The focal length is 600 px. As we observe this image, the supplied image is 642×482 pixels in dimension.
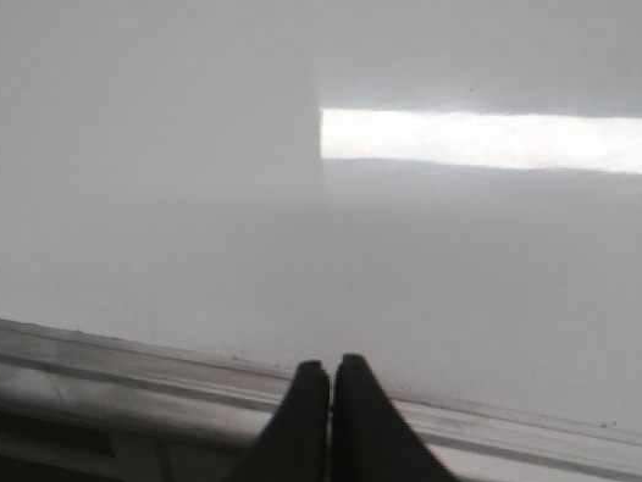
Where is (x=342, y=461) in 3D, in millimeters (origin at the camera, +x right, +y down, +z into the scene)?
(3, 35, 96)

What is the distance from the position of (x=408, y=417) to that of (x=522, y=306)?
50 mm

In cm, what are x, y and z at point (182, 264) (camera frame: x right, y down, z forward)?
(-4.7, 0.8, 20.3)

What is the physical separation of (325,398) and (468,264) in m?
0.11

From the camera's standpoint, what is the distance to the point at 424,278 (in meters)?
0.19

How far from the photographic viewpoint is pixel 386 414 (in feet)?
0.30

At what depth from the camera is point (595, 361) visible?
180 mm

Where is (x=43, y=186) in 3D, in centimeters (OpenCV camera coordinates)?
(-9.8, -1.9, 21.5)

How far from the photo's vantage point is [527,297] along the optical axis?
188mm

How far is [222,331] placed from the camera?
19.6cm

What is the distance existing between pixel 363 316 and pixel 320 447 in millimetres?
109

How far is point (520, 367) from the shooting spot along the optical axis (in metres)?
0.18

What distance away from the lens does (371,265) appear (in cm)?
19.6

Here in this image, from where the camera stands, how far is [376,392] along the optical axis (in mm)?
98

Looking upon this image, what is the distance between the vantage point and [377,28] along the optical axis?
0.688 feet
